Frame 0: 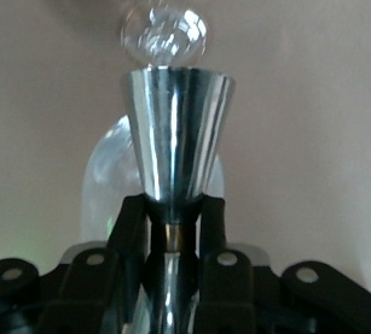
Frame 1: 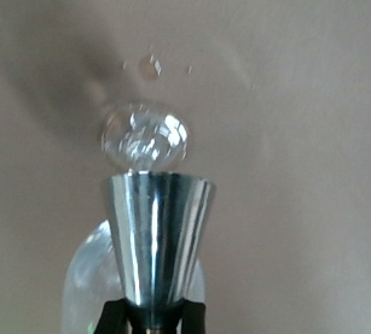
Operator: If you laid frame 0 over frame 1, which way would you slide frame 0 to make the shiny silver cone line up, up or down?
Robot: down
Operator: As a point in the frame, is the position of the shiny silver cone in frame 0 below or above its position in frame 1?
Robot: above
